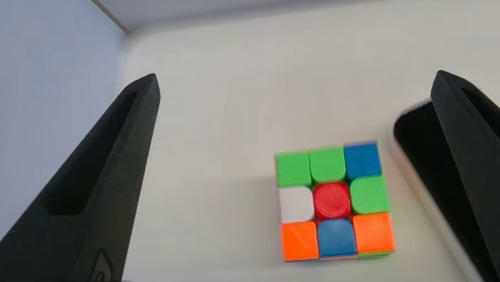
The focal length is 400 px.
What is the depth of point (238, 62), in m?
0.322
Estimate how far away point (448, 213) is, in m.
0.222
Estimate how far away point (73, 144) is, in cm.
27.3
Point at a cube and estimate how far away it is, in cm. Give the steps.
Location: (334, 201)
Endpoints: (328, 147), (339, 258)
Apparent size = sqrt((339 - 328)^2 + (258 - 147)^2) = 112 px
Physical size: about 5.7 cm
Distance = focal length * physical size / apparent size = 400 * 5.7 / 112 = 20.4 cm
